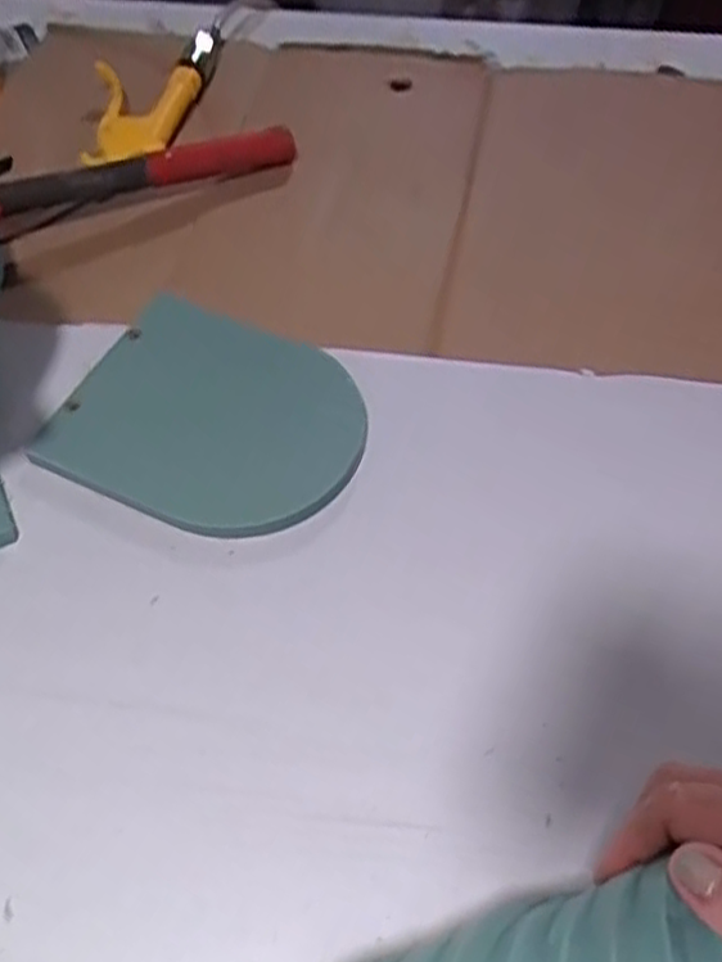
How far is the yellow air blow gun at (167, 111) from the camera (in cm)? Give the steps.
Edge pixels: (215, 26), (82, 164)
Actual span ≈ 15.8 cm
Span in the image = √((215 − 82)² + (164 − 26)²) = 192 px
Focal length ≈ 820 px
Depth = focal length × actual span / span in the image = 820 × 15.8 / 192 = 67.5 cm
